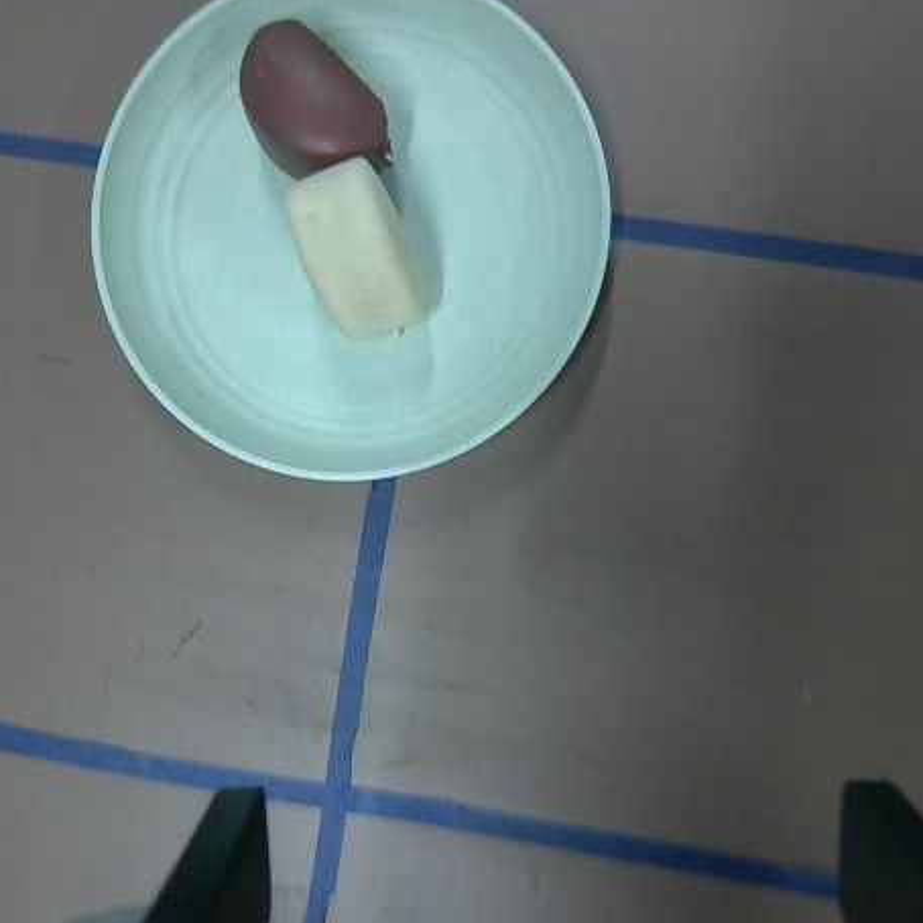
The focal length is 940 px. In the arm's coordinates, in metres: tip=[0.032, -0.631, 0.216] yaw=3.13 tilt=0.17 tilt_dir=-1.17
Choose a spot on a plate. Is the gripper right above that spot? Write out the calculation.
Plate: pixel (499, 181)
Spot straight below the gripper: (544, 641)
Gap right in the picture ≈ -0.015 m
Gap up in the picture ≈ 0.184 m
Picture right, in the arm's axes = (cos(yaw), sin(yaw)) = (cos(3.13), sin(3.13)) = (-1.000, 0.012)
Picture up, in the arm's axes = (-sin(yaw), cos(yaw)) = (-0.012, -1.000)
Move = gap right × picture right + gap up × picture up = -0.015 × (-1.000, 0.012) + 0.184 × (-0.012, -1.000) = (0.013, -0.184) m
New position = tip + move = (0.032, -0.631) + (0.013, -0.184) = (0.045, -0.815) m
Distance to move = √(0.013² + (-0.184)²) = 0.184 m
Lined up (within 0.02 m)? 0.184 ≥ 0.02, so no
